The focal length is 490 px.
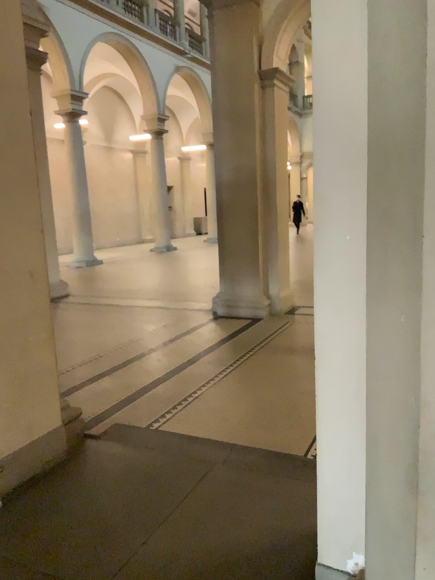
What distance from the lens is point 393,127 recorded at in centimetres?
127

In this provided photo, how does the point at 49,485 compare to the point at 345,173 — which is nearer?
the point at 345,173

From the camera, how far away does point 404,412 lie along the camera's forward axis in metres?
1.37

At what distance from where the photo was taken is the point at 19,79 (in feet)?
8.64

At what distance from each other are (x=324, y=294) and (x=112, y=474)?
1.85 metres

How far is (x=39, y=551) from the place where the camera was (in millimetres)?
2182

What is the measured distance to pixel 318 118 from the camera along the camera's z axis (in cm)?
152

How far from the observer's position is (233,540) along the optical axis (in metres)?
2.19

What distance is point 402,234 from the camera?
1.28 metres

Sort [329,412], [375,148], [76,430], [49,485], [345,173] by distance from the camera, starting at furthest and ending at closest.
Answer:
1. [76,430]
2. [49,485]
3. [329,412]
4. [345,173]
5. [375,148]

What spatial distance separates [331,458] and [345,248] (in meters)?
0.71

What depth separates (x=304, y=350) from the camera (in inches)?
190

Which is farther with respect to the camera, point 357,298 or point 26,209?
point 26,209

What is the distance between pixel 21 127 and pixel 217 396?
2.33 metres

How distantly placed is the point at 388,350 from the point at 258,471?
1.62m

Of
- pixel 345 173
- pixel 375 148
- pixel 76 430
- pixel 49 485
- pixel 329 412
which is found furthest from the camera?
pixel 76 430

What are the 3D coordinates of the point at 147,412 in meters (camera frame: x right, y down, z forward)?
(-0.52, 0.90, 3.59)

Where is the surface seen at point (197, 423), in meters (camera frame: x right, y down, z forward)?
(-0.14, 0.92, 3.36)

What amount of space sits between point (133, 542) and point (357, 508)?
110 cm

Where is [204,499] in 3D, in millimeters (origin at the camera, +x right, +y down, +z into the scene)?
(-68, 1069, 2501)

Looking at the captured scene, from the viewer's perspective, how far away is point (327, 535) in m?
1.75

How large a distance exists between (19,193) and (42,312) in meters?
0.68
